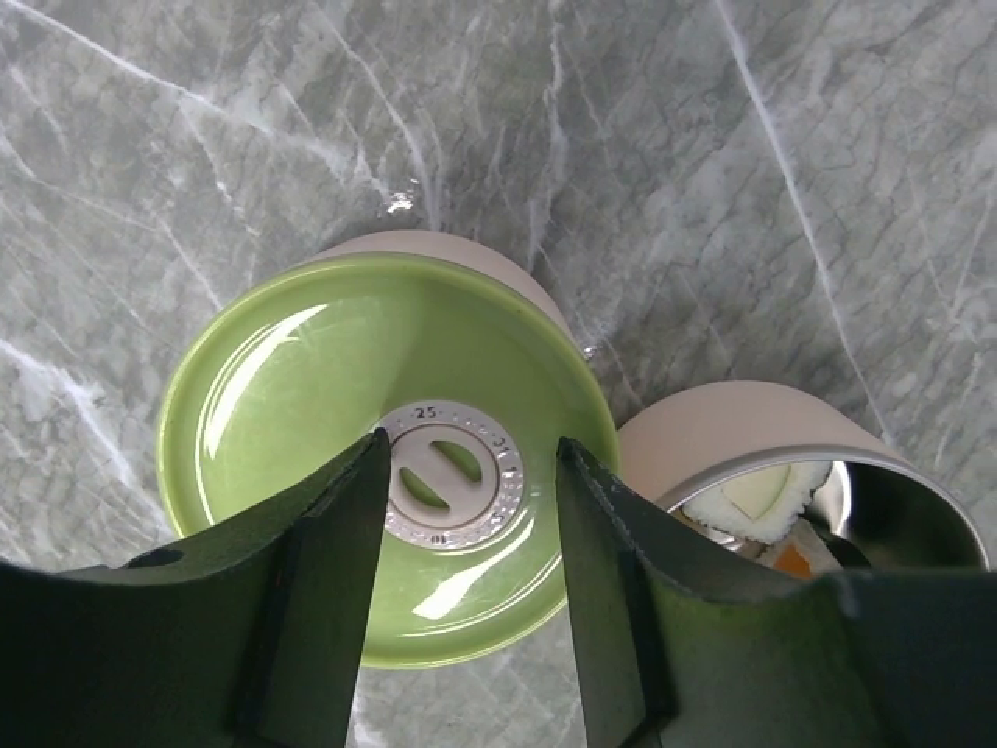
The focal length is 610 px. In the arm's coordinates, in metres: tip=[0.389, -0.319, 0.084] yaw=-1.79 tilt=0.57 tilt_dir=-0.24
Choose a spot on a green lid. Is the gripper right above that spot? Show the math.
Green lid: pixel (345, 342)
Where the gripper would land: (472, 446)
Gap right in the picture: about -0.030 m
Gap up in the picture: about 0.027 m
Picture right, in the arm's axes = (cos(yaw), sin(yaw)) = (cos(-1.79), sin(-1.79)) = (-0.217, -0.976)
Picture up, in the arm's axes = (-sin(yaw), cos(yaw)) = (0.976, -0.217)
Move = gap right * picture right + gap up * picture up = -0.030 * (-0.217, -0.976) + 0.027 * (0.976, -0.217) = (0.033, 0.023) m
Target = tip + move = (0.389, -0.319) + (0.033, 0.023) = (0.422, -0.296) m
Distance to move = sqrt(0.033^2 + 0.023^2) = 0.040 m
Lined up (within 0.02 m)? 0.040 >= 0.02, so no
